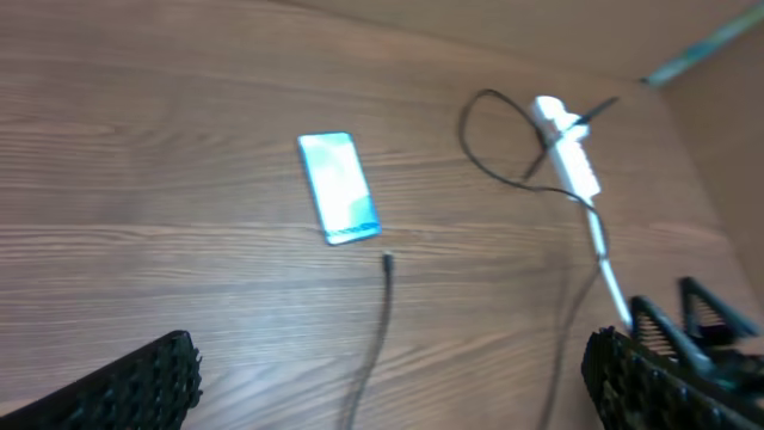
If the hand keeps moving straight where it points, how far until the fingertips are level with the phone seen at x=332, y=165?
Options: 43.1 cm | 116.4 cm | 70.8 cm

43.1 cm

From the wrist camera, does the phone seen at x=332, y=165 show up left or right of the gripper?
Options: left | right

left

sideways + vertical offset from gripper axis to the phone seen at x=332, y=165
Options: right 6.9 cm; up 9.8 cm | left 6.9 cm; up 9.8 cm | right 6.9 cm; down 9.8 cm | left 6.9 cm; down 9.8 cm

left 6.9 cm; down 9.8 cm

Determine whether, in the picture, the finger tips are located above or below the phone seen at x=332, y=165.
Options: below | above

below

